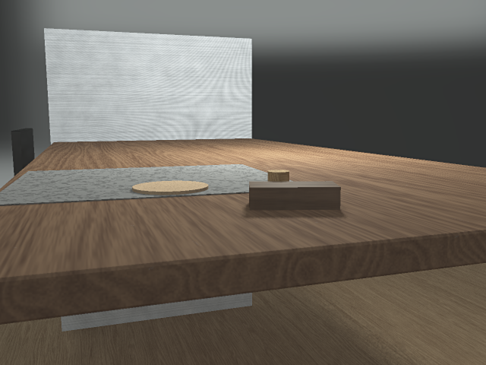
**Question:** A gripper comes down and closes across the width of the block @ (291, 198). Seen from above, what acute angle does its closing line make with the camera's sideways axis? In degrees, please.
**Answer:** Approx. 90°.

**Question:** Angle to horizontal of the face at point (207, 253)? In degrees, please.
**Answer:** Approx. 1°.

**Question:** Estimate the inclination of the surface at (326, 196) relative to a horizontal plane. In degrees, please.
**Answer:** Approx. 90°.

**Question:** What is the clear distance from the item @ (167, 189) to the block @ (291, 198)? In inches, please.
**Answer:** Approx. 3.4 inches.

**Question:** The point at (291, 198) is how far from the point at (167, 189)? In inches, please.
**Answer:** Approx. 6.8 inches.

